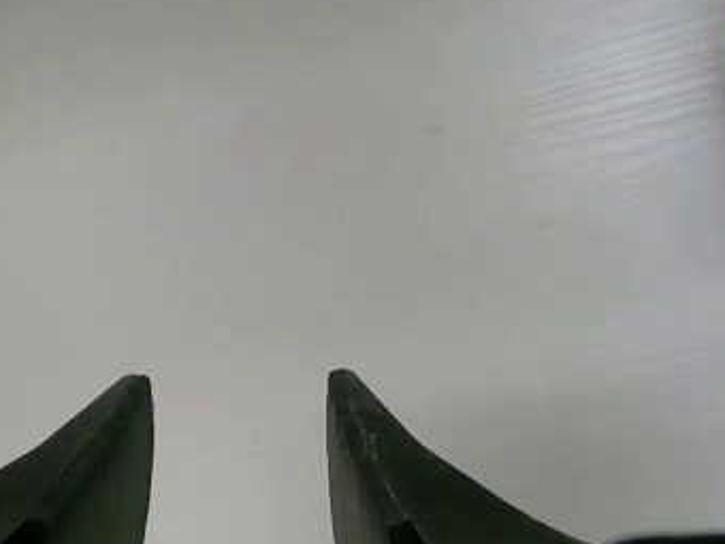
Measured from the camera, pixel (150, 71) is 406 millimeters away.
Pixel (131, 190) appears at a camera distance of 414 millimeters.
The camera depth at pixel (610, 26) is 331 millimeters.
The range from the camera to pixel (148, 28) is 405 millimeters.
Of pixel (5, 11) and pixel (696, 208), nearest the camera position is pixel (696, 208).
Along the camera's viewing axis, pixel (259, 374) is 392 millimeters out.
